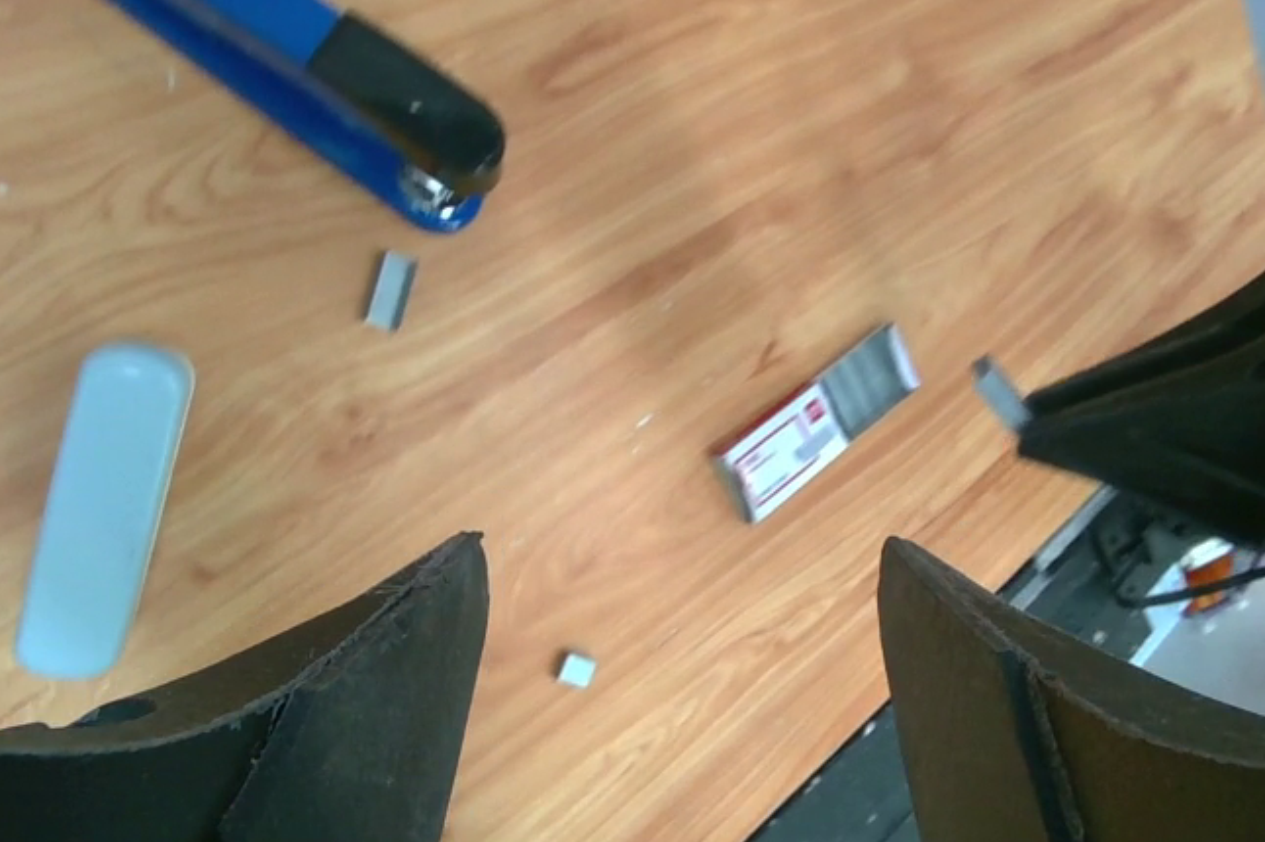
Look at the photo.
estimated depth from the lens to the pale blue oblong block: 0.245 meters
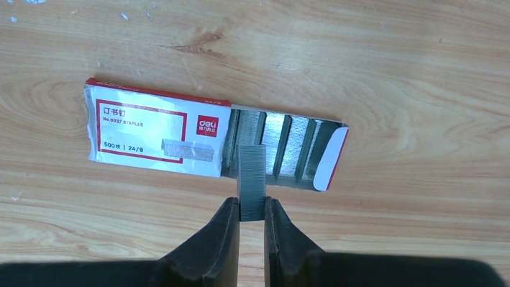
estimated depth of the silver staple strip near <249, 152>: 0.143 meters
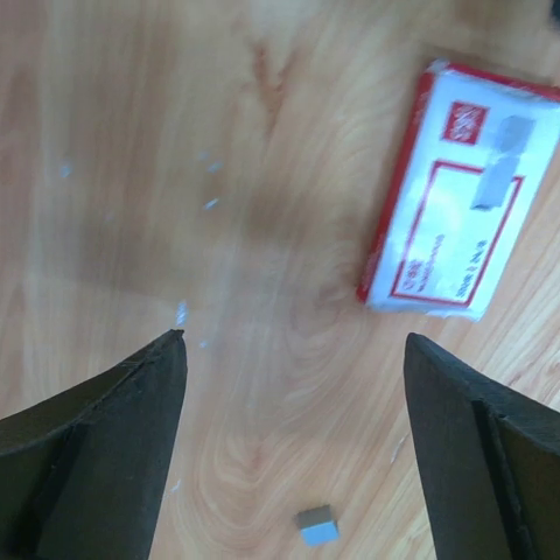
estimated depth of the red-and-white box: 0.129 meters
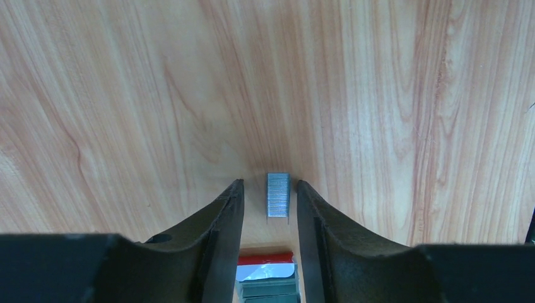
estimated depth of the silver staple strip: 0.149 meters
